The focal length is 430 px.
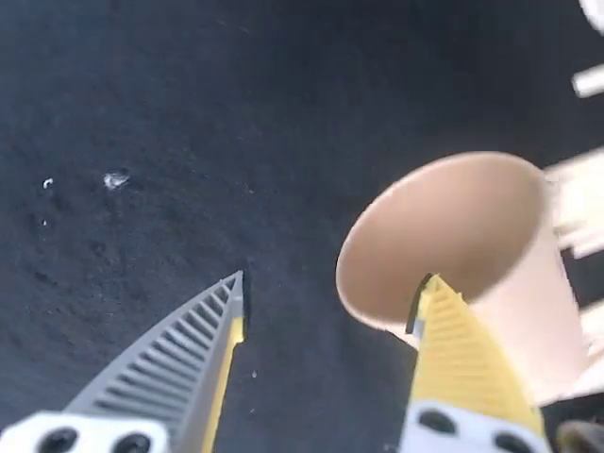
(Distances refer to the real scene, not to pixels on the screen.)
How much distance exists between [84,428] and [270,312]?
0.135 metres

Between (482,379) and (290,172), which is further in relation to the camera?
(290,172)

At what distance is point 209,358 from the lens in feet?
0.307

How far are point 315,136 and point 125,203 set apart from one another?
8.6 cm

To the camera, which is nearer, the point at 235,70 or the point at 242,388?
the point at 235,70

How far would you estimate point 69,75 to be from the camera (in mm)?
166

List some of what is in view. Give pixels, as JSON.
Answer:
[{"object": "paper cup", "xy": [453, 236]}]

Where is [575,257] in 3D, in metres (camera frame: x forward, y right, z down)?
(0.190, 0.125, 0.016)

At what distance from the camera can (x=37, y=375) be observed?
0.743 ft

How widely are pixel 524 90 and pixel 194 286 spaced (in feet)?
0.518

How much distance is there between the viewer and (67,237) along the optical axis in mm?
193

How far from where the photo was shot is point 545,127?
16.5cm

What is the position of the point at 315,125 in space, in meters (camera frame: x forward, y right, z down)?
(0.168, 0.009, -0.037)

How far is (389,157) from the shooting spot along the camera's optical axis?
0.563 feet

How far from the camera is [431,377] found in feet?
0.290

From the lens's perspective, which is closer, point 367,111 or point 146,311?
point 367,111

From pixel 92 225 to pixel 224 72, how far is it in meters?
0.089

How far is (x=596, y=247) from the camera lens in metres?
0.187
